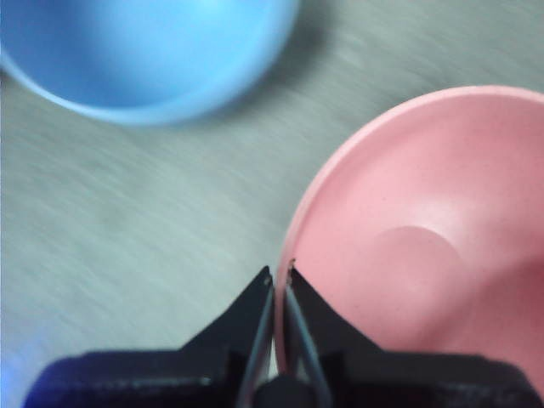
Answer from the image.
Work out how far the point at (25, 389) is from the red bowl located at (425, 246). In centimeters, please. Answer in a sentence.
The direct distance between the point at (25, 389) and the red bowl located at (425, 246) works out to 23.9 cm.
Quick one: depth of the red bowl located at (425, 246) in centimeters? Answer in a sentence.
The distance from the camera to the red bowl located at (425, 246) is 17.6 cm.
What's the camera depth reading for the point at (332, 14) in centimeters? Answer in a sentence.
Along the camera's viewing axis, the point at (332, 14) is 25.8 cm out.
